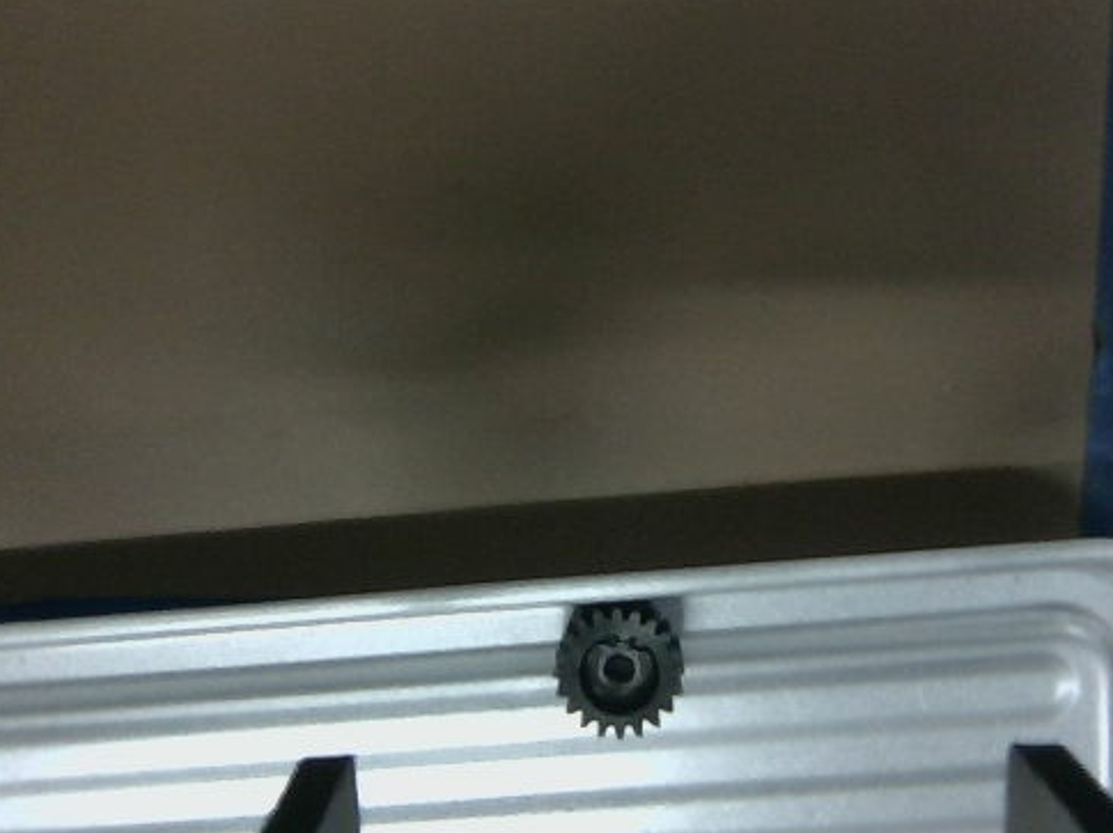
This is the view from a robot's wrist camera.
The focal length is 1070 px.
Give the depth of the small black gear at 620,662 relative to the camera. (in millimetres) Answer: About 180 millimetres.
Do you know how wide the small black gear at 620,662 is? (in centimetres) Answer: About 2.1 centimetres.
